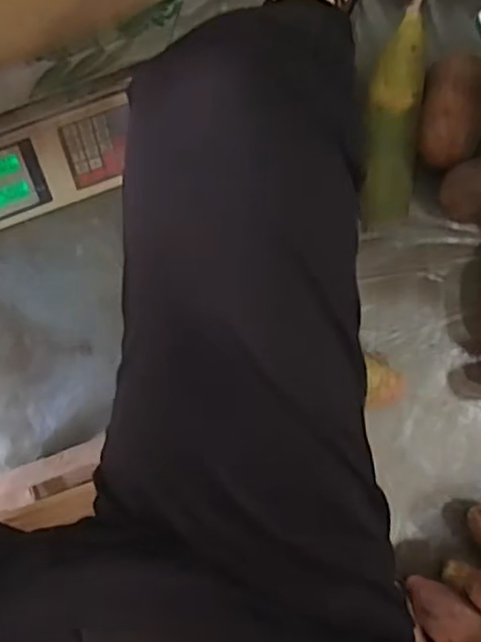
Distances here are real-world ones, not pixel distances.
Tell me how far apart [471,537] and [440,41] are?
21.05 inches

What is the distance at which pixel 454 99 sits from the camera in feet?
2.30

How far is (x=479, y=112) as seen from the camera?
0.70 metres

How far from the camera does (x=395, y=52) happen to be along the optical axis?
2.221ft

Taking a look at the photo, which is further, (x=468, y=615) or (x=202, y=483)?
(x=468, y=615)

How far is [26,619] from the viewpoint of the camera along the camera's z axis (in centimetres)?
30.7

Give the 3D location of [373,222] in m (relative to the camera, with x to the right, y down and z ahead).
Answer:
(0.134, -0.101, 0.715)

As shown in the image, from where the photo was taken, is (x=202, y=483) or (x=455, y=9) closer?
(x=202, y=483)

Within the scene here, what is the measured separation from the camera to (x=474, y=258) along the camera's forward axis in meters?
0.77

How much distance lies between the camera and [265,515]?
1.115 ft

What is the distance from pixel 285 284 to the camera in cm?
31.7

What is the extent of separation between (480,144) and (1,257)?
0.49 metres

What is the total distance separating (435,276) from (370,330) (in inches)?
3.95

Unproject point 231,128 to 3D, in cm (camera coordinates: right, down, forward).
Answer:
(-0.5, -8.3, 29.2)

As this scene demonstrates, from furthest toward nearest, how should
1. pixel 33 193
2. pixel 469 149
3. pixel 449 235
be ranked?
pixel 449 235
pixel 469 149
pixel 33 193

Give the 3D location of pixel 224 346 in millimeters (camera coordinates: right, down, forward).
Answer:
(-9, 12, 320)

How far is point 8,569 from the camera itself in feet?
1.13

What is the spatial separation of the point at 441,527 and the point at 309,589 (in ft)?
1.60

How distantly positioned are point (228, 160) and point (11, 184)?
0.39m

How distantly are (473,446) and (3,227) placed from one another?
57.0 centimetres

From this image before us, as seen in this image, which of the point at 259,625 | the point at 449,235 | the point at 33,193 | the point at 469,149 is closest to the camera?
the point at 259,625

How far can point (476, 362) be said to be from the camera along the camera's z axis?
2.555ft

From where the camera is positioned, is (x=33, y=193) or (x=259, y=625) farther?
(x=33, y=193)
